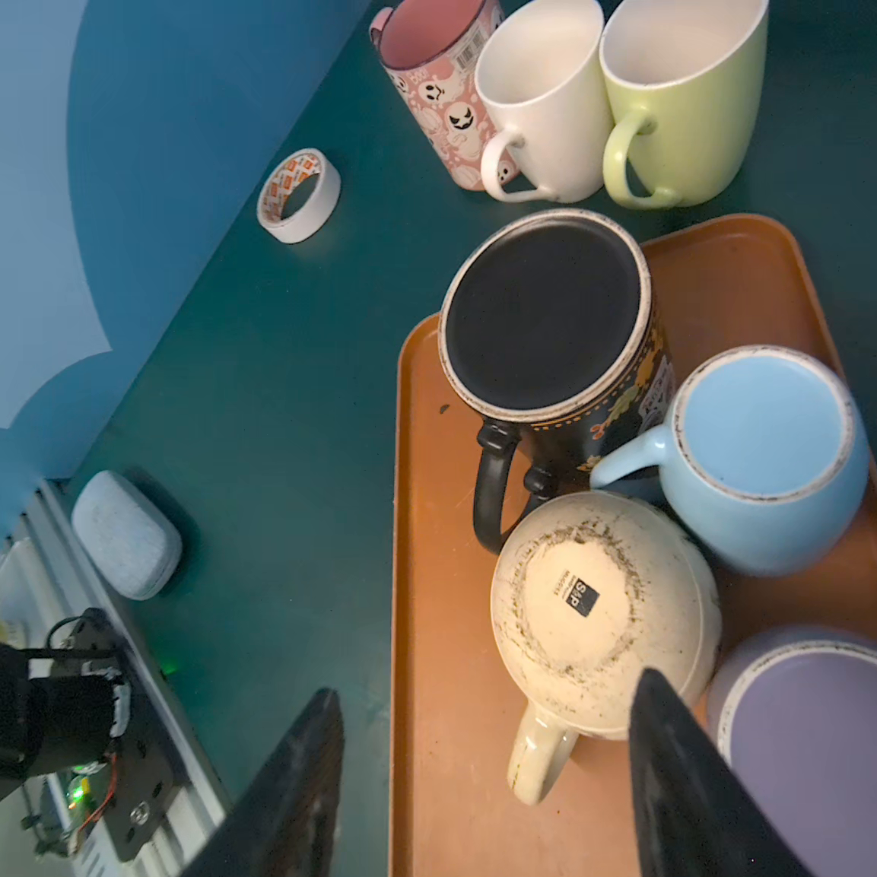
From the camera's viewpoint, would 'go right of the cream mug at (605, 597)' be a good hint for finding the light blue mug at (757, 445)?
A) yes
B) no
A

Between the light blue mug at (757, 445) and the cream mug at (605, 597), which would max() with key set to pixel x return, the cream mug at (605, 597) or the light blue mug at (757, 445)?
A) the cream mug
B) the light blue mug
B

If the gripper's shell got scuffed by the green mug at (681, 52), which side, left or right in the camera's view, would the scuff least likely be on?
A) left
B) right
A

If you had to point to where the green mug at (681, 52) isn't, would you point left or right of centre?
A) left
B) right
A

